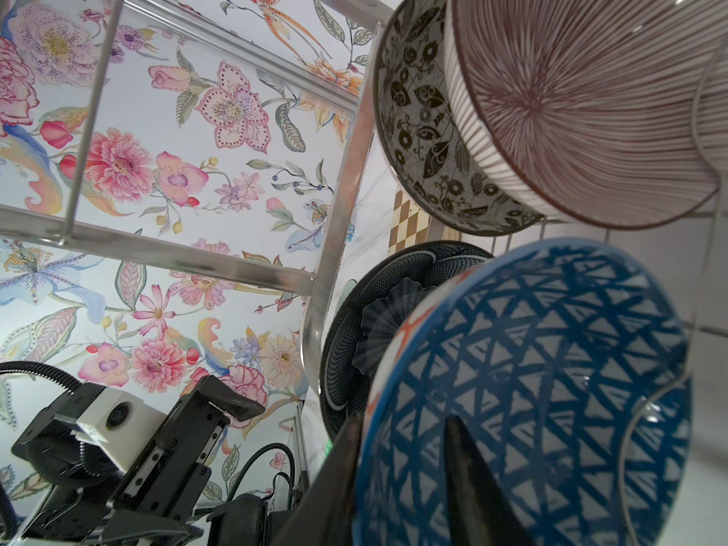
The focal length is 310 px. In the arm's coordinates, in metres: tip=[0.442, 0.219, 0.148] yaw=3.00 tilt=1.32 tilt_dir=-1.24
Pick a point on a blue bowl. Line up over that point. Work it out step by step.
Blue bowl: pixel (592, 338)
Spot straight below the gripper: (556, 440)
Gap right in the picture ≈ 0.030 m
Gap up in the picture ≈ 0.032 m
Picture right, in the arm's axes = (cos(yaw), sin(yaw)) = (cos(3.00), sin(3.00)) = (-0.990, 0.141)
Picture up, in the arm's axes = (-sin(yaw), cos(yaw)) = (-0.141, -0.990)
Move = gap right * picture right + gap up * picture up = 0.030 * (-0.990, 0.141) + 0.032 * (-0.141, -0.990) = (-0.034, -0.027) m
Goal = tip + move = (0.442, 0.219) + (-0.034, -0.027) = (0.408, 0.192) m
Length of the move = sqrt((-0.034)^2 + (-0.027)^2) = 0.043 m
Already lined up (within 0.02 m)? 0.043 >= 0.02, so no
